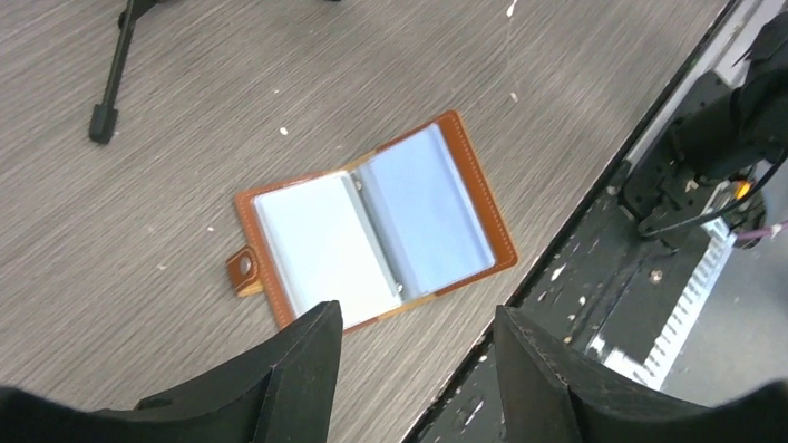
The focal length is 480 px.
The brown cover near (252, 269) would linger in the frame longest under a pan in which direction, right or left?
left

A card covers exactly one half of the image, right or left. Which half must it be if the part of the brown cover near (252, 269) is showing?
right

